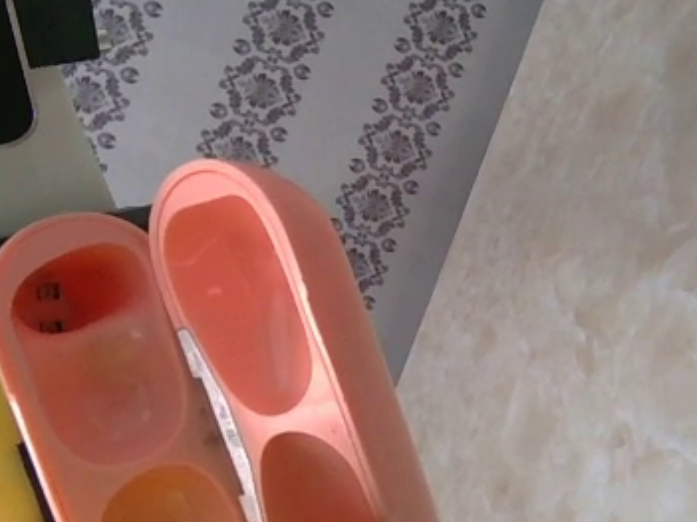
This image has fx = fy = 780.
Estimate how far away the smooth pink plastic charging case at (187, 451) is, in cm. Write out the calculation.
Actual size ≈ 4.2 cm
Edge pixels: (51, 504), (389, 375)
Size in the image = sqrt((389 - 51)^2 + (504 - 375)^2) = 362 px
Depth = focal length * actual size / size in the image = 780 * 4.2 / 362 = 9.0 cm
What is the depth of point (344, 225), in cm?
74.5
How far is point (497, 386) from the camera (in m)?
0.523
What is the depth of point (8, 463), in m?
0.100
